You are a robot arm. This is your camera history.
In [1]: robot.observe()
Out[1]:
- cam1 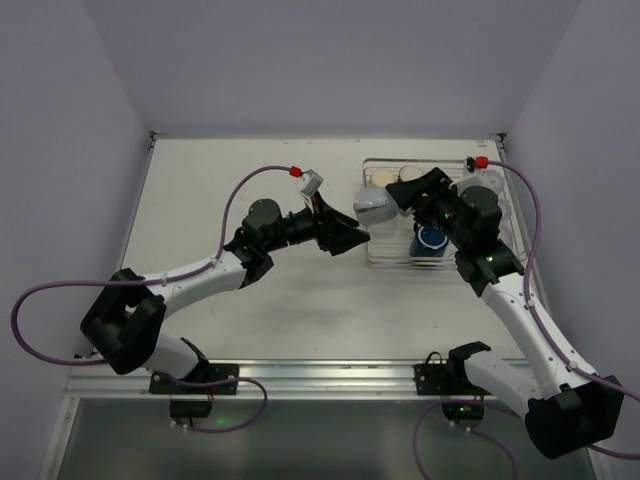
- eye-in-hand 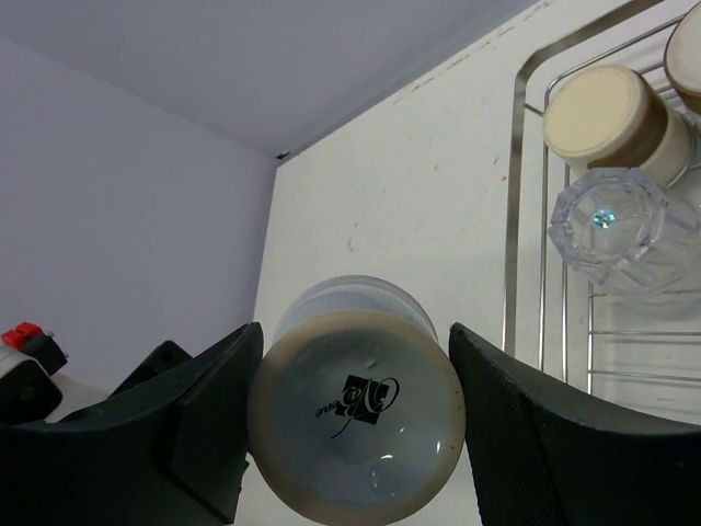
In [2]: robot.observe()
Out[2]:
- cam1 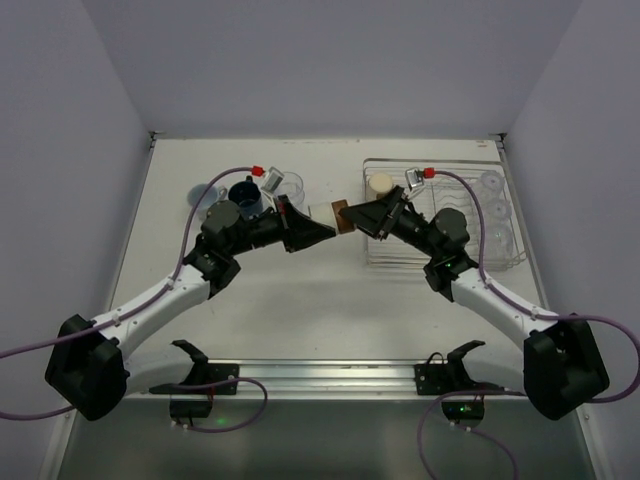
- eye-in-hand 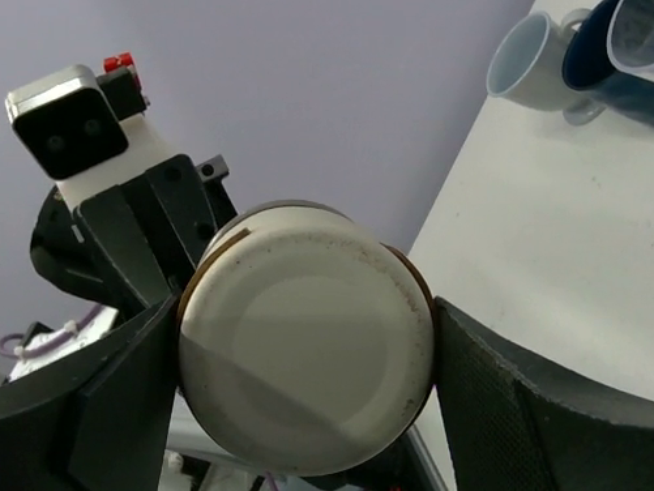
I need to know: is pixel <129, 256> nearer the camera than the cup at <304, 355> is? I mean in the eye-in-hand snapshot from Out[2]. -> No.
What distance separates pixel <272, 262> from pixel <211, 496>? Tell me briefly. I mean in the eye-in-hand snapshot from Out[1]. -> About 30.5 in.
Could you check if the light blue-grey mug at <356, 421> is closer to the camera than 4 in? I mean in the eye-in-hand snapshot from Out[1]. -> No.
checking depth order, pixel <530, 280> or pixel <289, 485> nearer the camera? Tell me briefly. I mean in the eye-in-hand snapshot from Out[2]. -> pixel <530, 280>
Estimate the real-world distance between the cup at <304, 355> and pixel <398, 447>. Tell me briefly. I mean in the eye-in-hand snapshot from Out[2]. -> ~19.7 in
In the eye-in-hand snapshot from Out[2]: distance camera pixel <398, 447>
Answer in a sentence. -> Its depth is about 22.6 in.
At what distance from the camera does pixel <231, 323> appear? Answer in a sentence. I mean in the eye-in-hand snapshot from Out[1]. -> I'd say 34.3 in.
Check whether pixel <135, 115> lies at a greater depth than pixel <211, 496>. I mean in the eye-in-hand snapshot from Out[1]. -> Yes.
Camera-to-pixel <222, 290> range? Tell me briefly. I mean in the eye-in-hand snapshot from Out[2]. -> About 4.5 in.
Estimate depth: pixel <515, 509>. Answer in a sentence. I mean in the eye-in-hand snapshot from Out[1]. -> It's 3.3 in away.
